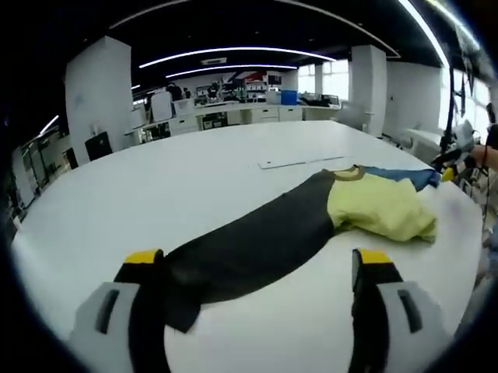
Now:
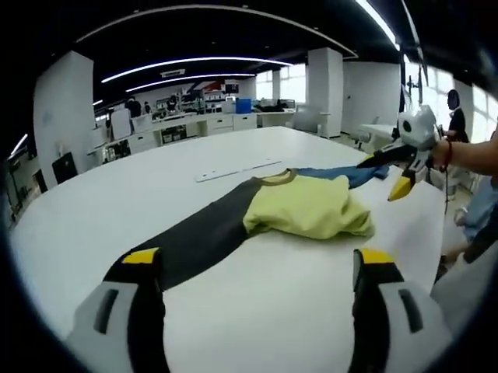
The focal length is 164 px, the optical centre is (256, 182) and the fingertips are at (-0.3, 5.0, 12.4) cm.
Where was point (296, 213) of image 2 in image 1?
[381, 211]
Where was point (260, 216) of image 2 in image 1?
[347, 212]
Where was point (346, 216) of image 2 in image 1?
[422, 219]
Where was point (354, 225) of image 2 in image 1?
[427, 230]
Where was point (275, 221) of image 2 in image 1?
[361, 219]
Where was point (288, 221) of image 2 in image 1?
[374, 219]
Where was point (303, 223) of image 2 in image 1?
[389, 223]
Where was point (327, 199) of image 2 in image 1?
[405, 201]
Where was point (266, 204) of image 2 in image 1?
[345, 200]
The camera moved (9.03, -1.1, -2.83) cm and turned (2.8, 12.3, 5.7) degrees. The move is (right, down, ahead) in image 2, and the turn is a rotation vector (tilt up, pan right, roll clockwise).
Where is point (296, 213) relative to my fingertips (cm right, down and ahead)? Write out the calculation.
Same point in image 1: (381, 211)
Lens distortion: too large to triangulate
Depth by eye ≈ 26.2 cm
Right of the camera ≈ 6.5 cm
Down from the camera ≈ 5.2 cm
Offset = (right, down, depth) − fingertips = (6.5, 5.2, 26.2) − (-0.3, 5.0, 12.4) = (6.8, 0.2, 13.8) cm
If I closed now, would that point be between the fingertips? no
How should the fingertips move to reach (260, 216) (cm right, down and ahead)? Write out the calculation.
Same point in image 1: (347, 212)
Lens distortion: too large to triangulate
Depth by eye ≈ 26.8 cm
Right of the camera ≈ 0.6 cm
Down from the camera ≈ 5.7 cm
Offset = (right, down, depth) − fingertips = (0.6, 5.7, 26.8) − (-0.3, 5.0, 12.4) = (0.9, 0.7, 14.4) cm
If I closed now, would that point be between the fingertips? no
